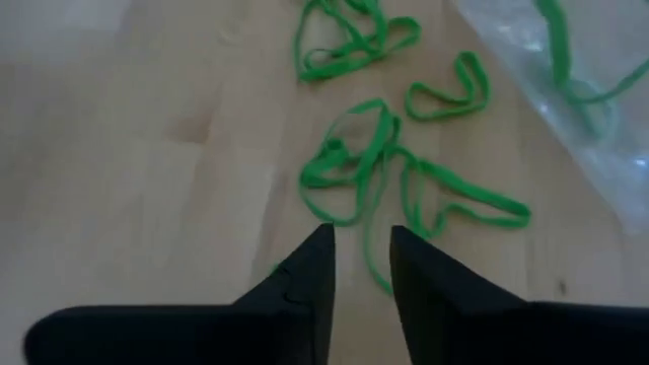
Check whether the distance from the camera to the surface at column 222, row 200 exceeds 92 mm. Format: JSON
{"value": true}
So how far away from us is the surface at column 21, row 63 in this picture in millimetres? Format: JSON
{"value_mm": 210}
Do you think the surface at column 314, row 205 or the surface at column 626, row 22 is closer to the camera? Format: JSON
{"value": "surface at column 314, row 205"}
